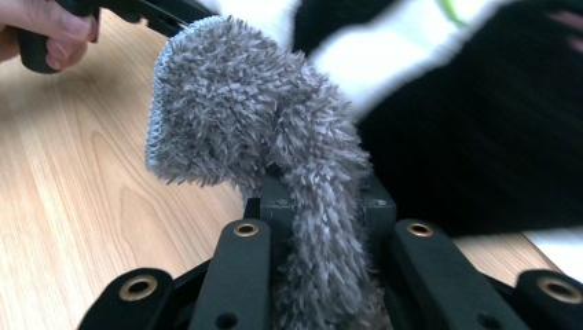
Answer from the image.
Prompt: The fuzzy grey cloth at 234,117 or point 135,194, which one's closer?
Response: The fuzzy grey cloth at 234,117.

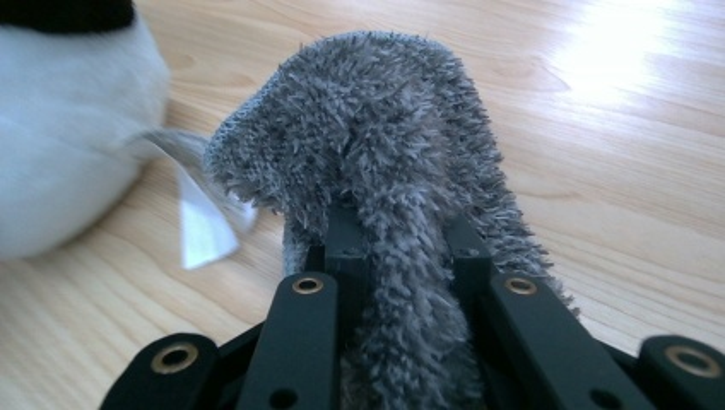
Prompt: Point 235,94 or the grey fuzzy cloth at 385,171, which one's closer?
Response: The grey fuzzy cloth at 385,171.

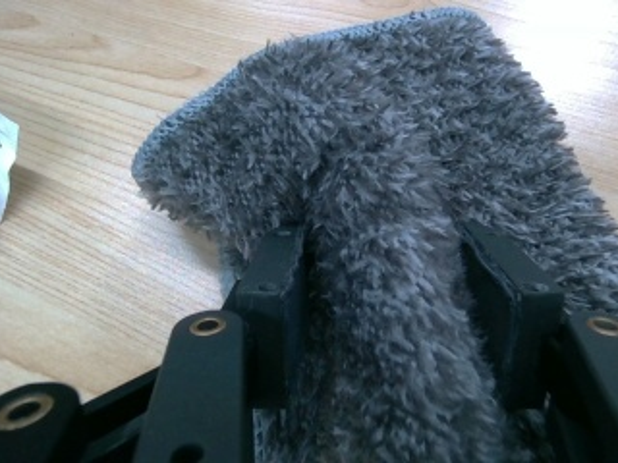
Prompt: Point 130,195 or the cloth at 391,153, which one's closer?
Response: The cloth at 391,153.

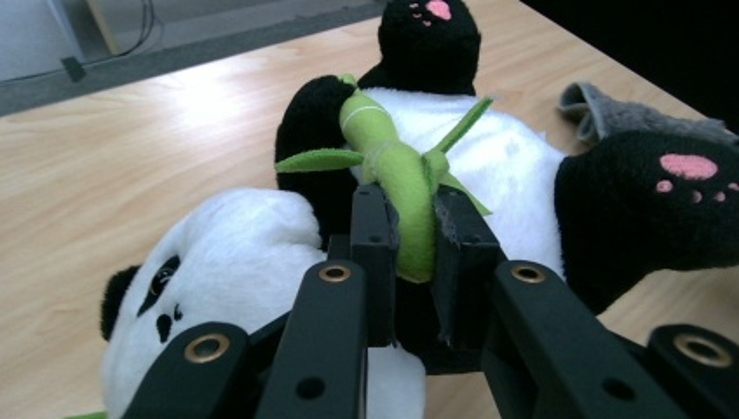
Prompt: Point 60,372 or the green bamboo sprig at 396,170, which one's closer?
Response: The green bamboo sprig at 396,170.

